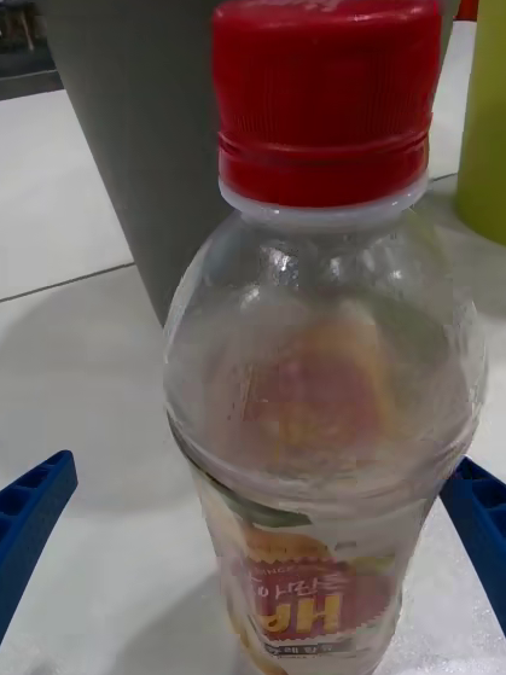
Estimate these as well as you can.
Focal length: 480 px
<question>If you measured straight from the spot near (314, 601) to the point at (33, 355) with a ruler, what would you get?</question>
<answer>About 27.3 centimeters.</answer>
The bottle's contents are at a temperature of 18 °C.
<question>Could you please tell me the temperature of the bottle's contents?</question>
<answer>The bottle's contents are at 18 °C.</answer>
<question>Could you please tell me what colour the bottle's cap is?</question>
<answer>The bottle's cap is red.</answer>
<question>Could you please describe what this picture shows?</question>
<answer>A clear plastic bottle with a colourful printed label stands on a white surface between two blue gripper fingers, with a gray container and a yellow-green object behind it.</answer>
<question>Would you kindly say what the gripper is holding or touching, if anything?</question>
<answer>Nothing that can be seen.</answer>
